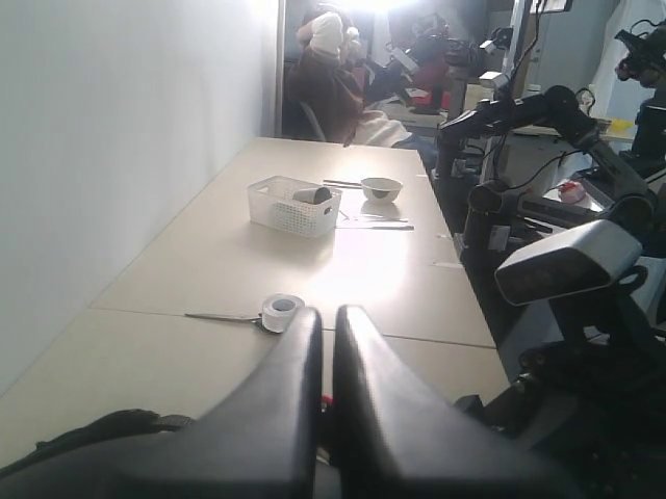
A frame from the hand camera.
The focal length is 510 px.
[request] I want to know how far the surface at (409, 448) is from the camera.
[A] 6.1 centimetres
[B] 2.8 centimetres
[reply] [A] 6.1 centimetres
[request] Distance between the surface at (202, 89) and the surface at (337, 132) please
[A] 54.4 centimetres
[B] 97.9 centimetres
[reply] [B] 97.9 centimetres
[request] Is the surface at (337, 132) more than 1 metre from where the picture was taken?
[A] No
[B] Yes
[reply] [B] Yes
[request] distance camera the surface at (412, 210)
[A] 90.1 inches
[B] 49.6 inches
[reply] [B] 49.6 inches
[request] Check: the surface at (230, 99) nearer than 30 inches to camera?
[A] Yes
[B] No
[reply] [B] No
